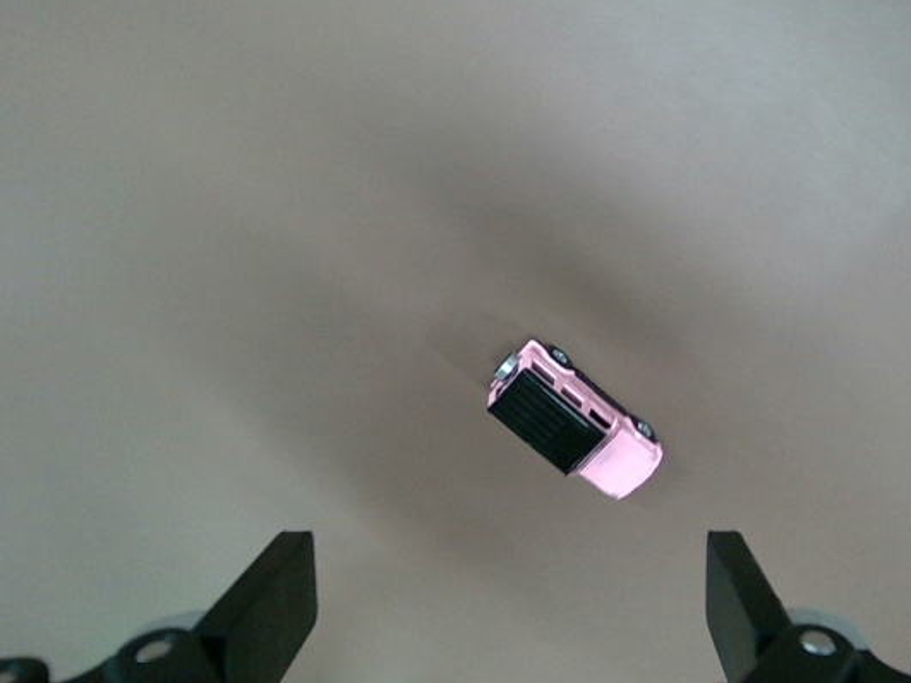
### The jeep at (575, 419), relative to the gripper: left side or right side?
right

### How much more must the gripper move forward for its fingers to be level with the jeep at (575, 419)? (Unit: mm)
262 mm

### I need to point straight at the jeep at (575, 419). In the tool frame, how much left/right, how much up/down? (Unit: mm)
24 mm right / 43 mm down

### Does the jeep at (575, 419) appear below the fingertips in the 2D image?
no

